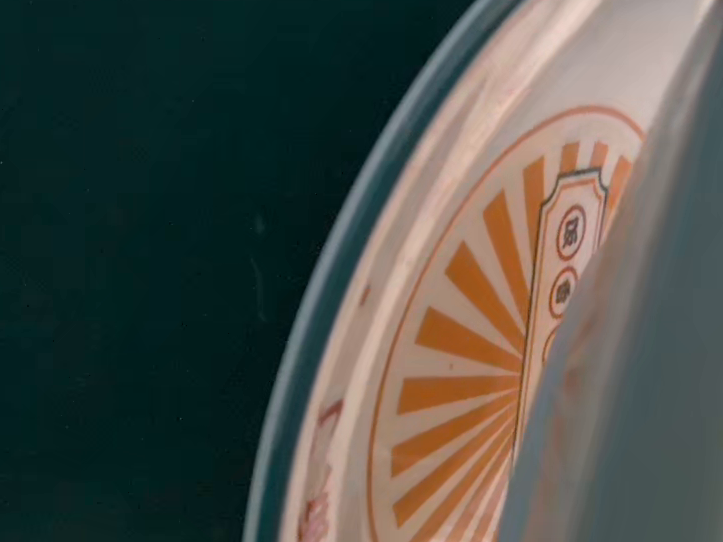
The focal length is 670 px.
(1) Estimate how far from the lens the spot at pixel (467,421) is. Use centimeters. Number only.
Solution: 14.7
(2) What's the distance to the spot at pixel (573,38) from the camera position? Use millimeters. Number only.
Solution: 124
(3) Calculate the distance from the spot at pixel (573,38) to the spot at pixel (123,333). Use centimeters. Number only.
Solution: 8.8
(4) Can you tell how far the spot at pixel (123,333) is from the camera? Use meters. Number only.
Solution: 0.095
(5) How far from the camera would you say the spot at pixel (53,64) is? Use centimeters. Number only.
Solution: 8.4
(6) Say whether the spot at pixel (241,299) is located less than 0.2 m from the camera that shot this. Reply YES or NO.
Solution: YES
